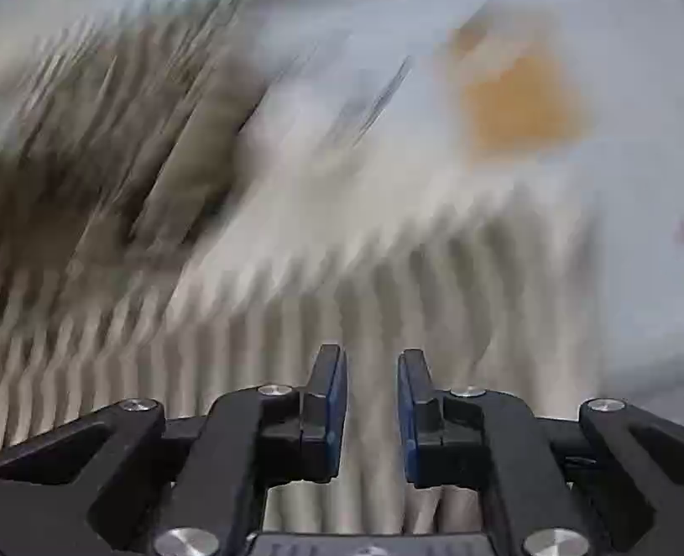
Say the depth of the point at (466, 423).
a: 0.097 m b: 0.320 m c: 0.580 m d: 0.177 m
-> a
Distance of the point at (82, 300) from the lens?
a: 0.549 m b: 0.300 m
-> b
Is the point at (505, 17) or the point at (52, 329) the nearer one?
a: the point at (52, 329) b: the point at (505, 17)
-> a
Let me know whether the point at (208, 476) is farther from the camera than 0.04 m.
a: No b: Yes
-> b
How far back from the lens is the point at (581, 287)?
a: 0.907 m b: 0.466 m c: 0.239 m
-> c
